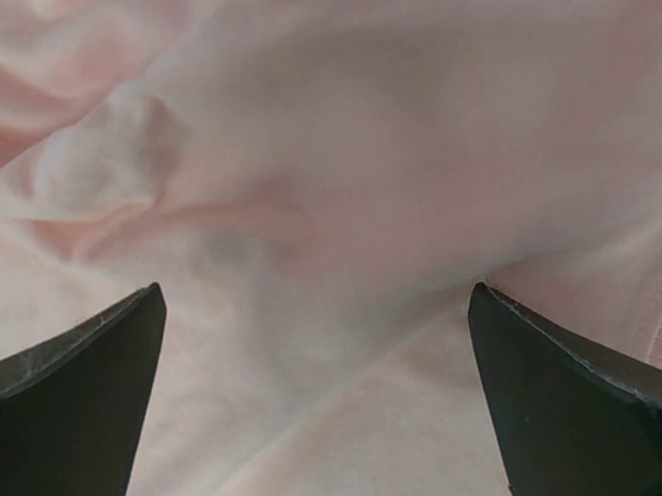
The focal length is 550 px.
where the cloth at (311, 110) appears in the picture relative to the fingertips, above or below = above
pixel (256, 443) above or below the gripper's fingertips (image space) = below
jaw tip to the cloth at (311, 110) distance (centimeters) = 5
